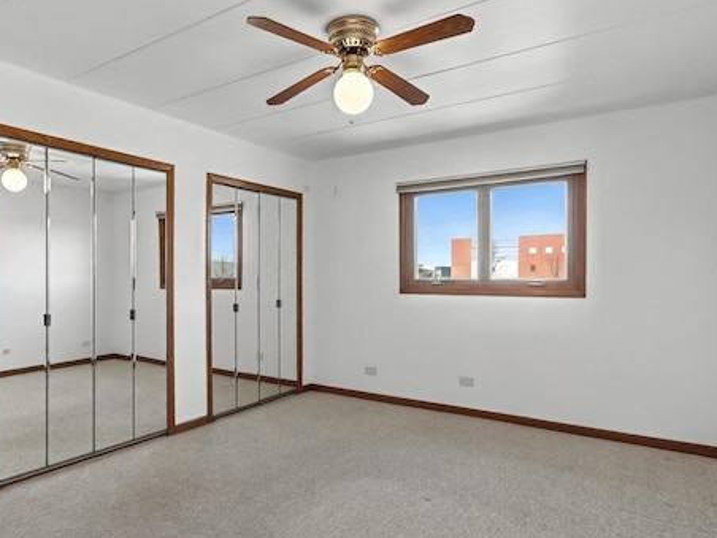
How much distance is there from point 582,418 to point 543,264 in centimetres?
131

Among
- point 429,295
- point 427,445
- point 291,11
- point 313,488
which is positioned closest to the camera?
point 291,11

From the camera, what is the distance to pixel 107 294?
142 inches

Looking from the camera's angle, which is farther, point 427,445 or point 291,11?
point 427,445

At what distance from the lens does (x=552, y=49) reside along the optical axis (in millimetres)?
3080

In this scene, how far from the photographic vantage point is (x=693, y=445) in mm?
3956

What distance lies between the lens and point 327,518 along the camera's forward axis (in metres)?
2.75

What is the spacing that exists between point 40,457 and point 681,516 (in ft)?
12.6

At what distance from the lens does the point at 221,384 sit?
4630 mm

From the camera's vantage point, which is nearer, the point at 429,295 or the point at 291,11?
the point at 291,11

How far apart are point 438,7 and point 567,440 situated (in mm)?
3341

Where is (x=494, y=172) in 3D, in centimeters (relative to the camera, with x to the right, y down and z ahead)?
(119, -86, 474)

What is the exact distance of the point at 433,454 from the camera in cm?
380

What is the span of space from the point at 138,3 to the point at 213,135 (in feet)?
6.99

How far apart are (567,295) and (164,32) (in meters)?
3.58

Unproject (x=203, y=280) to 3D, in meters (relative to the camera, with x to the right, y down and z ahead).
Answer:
(-1.34, 0.10, 4.38)

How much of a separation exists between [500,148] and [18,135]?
148 inches

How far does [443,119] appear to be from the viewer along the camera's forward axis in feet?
14.3

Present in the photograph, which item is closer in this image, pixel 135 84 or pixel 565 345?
pixel 135 84

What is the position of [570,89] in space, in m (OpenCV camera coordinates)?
(1.45, -1.23, 3.73)

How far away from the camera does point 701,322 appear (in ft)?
13.0

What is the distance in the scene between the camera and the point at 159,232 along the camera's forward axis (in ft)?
13.1

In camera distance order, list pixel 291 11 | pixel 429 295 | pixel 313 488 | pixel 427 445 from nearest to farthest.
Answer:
pixel 291 11 < pixel 313 488 < pixel 427 445 < pixel 429 295
